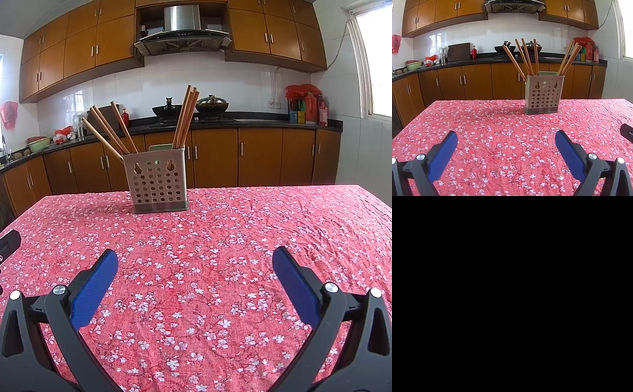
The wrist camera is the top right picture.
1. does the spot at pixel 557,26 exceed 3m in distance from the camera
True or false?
false
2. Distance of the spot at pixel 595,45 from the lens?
roughly 166.6cm
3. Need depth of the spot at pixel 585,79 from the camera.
roughly 155.1cm
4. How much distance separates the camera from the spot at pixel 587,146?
roughly 24.3cm
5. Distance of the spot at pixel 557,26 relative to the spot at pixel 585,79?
roughly 106.5cm
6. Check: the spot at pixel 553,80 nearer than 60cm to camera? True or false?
true
